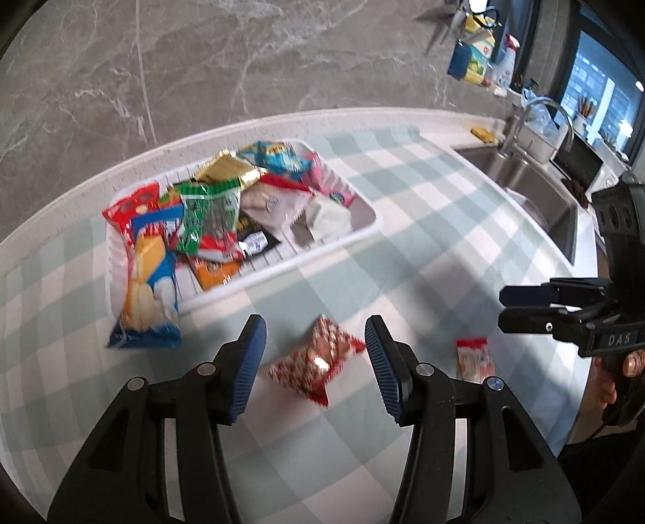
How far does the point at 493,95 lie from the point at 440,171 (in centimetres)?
76.5

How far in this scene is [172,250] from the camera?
0.208 metres

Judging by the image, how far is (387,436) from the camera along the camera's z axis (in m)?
0.174

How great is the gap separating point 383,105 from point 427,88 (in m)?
0.176

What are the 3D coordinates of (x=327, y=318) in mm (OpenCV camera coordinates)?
(13, 55, 239)

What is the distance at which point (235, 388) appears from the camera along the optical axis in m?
0.071

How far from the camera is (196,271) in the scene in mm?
234

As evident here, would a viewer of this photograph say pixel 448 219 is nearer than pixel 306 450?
No

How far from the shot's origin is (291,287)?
0.847 feet

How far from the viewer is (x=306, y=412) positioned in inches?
7.27

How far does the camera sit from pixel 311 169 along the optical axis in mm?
323

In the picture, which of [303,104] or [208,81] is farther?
[303,104]

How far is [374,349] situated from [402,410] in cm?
4.0

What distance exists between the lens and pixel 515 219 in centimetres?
40.9

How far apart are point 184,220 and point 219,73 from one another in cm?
23.2

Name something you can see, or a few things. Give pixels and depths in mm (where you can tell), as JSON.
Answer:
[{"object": "red-and-white packet", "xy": [474, 359], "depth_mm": 209}, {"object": "blue chip bag", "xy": [149, 290], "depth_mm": 163}, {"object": "tap", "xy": [520, 122]}, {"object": "white tray", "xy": [365, 232], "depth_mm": 269}, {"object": "red patterned packet", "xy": [315, 365], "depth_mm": 184}, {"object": "steel sink", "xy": [536, 194]}]

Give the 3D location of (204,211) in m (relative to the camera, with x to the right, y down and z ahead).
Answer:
(-0.111, -0.052, 0.233)
